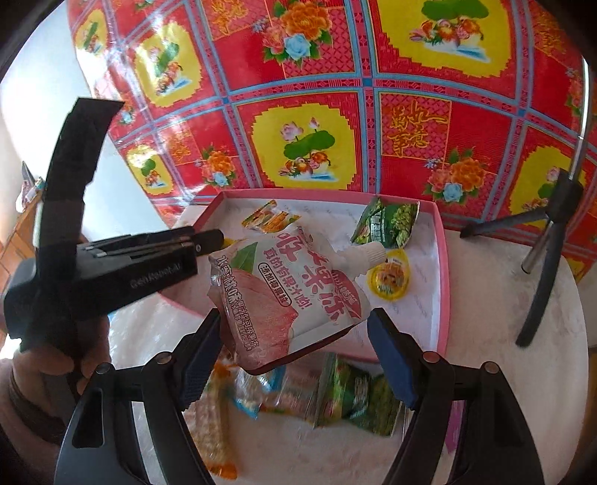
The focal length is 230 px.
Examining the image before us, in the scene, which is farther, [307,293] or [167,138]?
[167,138]

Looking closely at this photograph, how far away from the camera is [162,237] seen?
172mm

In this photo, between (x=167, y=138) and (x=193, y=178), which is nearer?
(x=167, y=138)

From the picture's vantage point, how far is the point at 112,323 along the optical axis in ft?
0.73

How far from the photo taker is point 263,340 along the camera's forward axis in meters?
0.09

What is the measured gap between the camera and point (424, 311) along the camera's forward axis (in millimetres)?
176

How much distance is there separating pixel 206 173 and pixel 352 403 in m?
0.32

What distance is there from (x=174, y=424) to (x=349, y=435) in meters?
0.14

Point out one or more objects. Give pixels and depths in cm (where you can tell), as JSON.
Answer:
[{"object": "pink jelly pouch", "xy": [287, 291], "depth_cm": 10.6}, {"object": "yellow jelly cup", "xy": [390, 278], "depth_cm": 18.5}, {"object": "black tripod", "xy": [549, 254]}]

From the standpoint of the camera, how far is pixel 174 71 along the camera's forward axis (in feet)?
0.57

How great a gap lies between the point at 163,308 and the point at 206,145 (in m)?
0.21

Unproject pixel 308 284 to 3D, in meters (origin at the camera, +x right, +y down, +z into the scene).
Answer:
(0.004, 0.016, 0.107)

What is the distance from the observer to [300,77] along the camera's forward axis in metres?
0.16

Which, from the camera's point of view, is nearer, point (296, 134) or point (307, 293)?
point (307, 293)

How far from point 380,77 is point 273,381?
0.814 feet

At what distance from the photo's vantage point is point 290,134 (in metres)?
0.22

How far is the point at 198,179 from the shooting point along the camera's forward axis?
313 mm

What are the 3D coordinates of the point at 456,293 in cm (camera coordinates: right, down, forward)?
(15.1, 4.2, 18.0)
